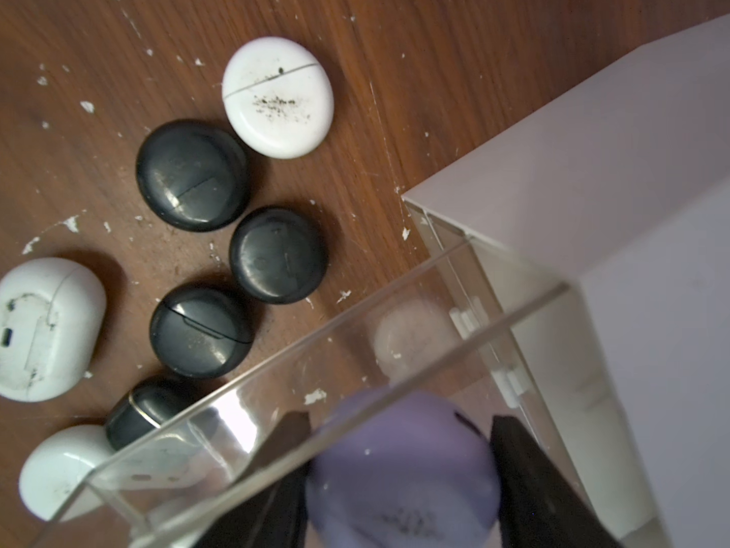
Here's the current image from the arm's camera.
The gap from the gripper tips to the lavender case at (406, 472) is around 1.9 cm.
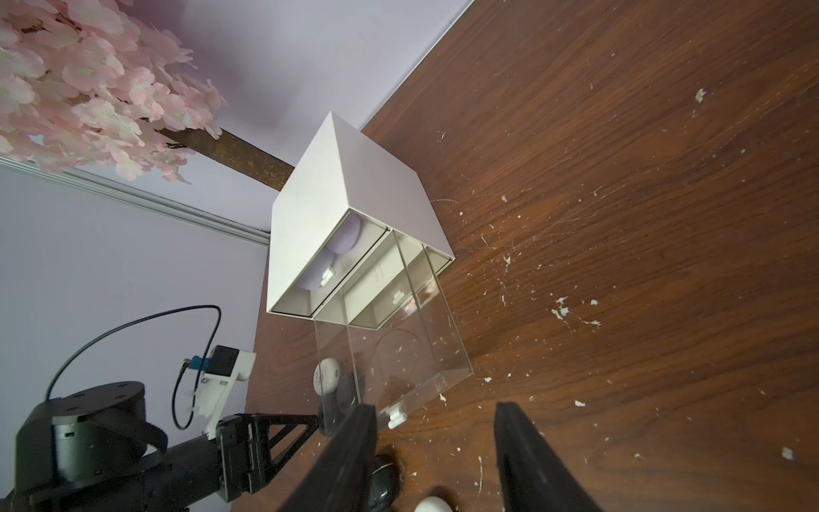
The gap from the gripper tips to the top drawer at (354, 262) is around 22.1 cm.
